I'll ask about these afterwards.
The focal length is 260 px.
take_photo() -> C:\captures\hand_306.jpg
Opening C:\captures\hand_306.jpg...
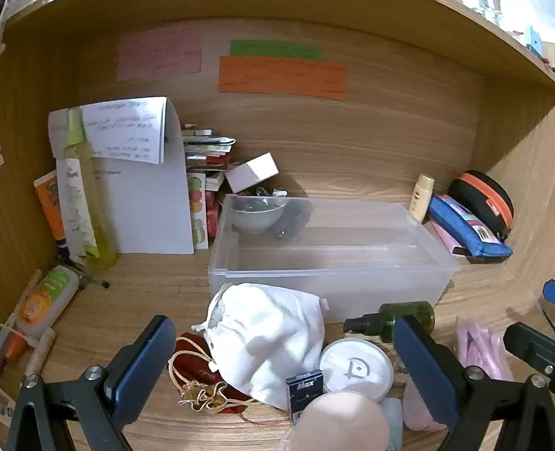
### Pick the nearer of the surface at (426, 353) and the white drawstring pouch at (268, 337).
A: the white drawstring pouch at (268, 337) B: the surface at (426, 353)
B: the surface at (426, 353)

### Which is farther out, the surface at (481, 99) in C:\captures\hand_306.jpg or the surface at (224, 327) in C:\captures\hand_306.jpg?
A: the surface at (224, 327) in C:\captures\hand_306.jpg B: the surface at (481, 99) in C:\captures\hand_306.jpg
B: the surface at (481, 99) in C:\captures\hand_306.jpg

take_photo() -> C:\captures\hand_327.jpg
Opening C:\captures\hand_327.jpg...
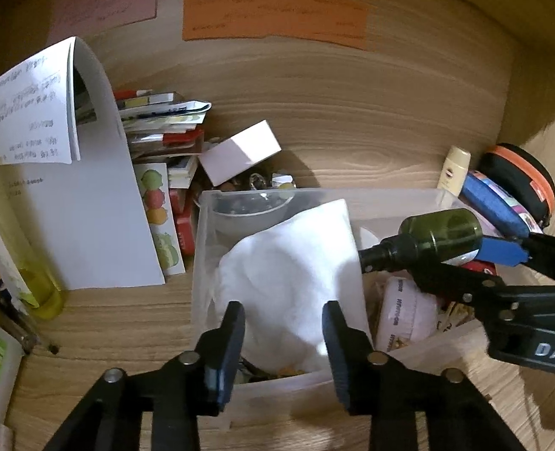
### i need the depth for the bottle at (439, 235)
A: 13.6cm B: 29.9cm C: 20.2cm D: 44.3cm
A: 13.6cm

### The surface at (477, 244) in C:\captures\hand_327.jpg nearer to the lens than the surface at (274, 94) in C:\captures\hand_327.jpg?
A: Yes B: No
A: Yes

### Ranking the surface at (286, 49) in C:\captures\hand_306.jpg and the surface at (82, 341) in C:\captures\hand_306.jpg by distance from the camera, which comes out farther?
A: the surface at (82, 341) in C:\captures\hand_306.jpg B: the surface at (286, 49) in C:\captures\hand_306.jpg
B: the surface at (286, 49) in C:\captures\hand_306.jpg

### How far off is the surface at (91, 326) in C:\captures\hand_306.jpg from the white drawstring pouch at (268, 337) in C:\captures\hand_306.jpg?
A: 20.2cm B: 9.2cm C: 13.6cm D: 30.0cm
A: 20.2cm

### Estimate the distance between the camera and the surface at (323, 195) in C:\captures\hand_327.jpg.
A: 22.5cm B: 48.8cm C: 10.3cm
A: 22.5cm

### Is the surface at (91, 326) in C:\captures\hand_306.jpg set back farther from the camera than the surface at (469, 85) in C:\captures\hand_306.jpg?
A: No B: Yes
A: No

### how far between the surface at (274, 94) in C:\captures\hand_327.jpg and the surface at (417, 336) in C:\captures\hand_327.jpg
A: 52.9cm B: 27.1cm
B: 27.1cm

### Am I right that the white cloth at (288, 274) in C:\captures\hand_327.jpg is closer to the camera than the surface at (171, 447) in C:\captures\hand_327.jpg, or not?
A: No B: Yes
A: No

